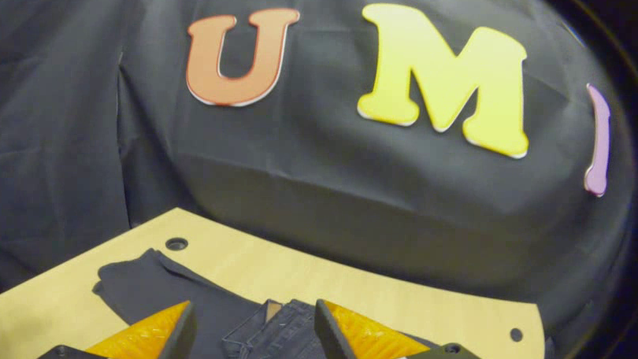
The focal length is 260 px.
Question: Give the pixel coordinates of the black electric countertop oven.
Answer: I can't spot any black electric countertop oven.

Question: Between the spot at pixel (374, 309) and the wooden table at (79, 307), what's closest to the camera?
Answer: the wooden table at (79, 307)

